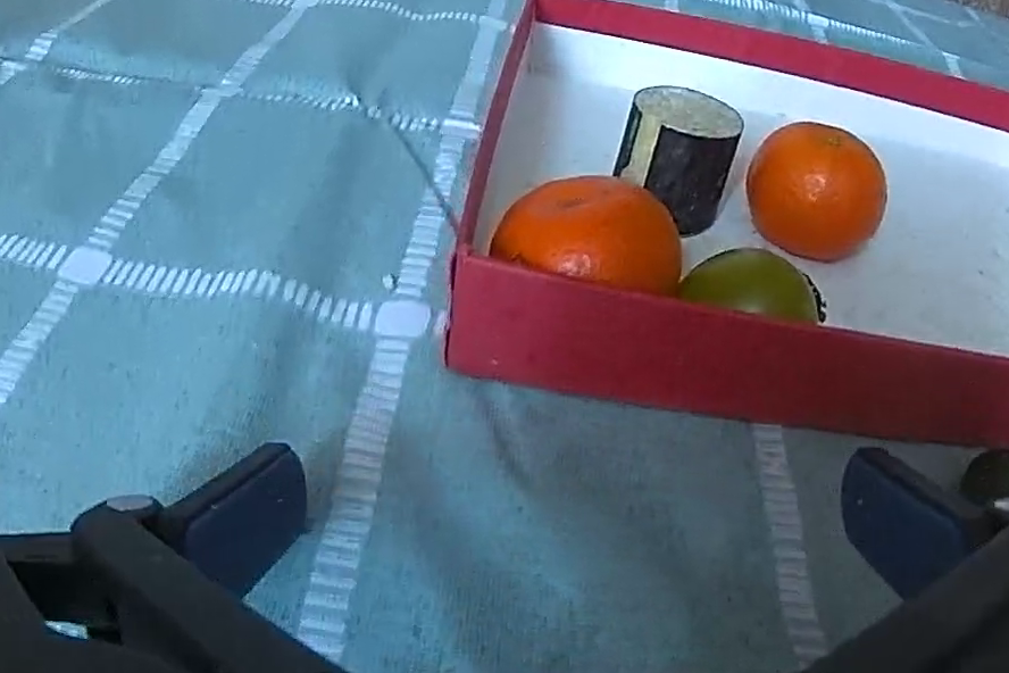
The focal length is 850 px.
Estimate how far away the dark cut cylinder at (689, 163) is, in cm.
24.8
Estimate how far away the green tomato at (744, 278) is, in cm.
20.4
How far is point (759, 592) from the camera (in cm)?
15.5
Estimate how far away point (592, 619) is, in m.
0.14
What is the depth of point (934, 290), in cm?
25.5
